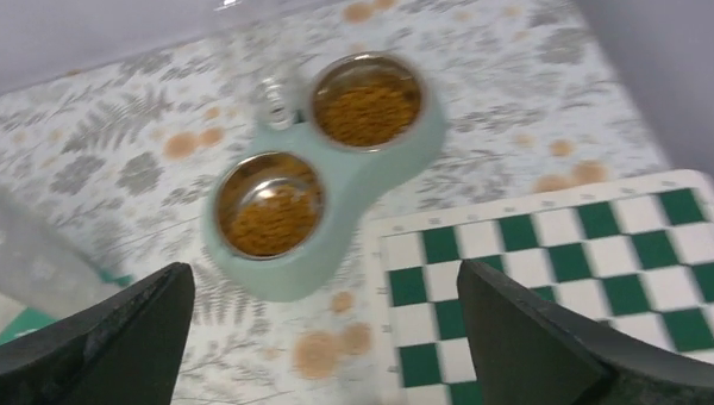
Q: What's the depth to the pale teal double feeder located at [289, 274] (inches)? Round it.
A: 19 in
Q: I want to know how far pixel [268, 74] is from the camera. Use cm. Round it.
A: 53 cm
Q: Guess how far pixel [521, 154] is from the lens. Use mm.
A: 547 mm
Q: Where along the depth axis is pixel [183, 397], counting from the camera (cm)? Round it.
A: 47 cm
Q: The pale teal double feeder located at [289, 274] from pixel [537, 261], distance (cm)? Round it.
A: 23 cm
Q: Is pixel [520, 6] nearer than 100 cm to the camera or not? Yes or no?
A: yes
